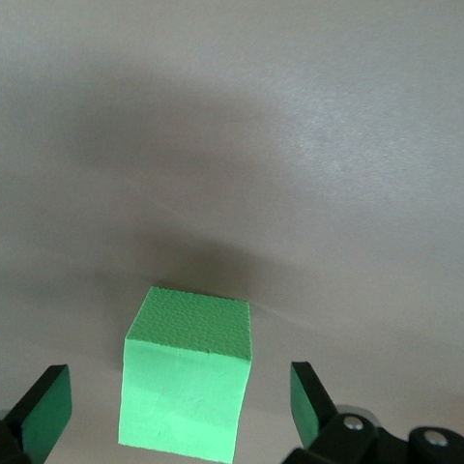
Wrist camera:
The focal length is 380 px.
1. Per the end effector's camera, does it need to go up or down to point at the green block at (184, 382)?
down
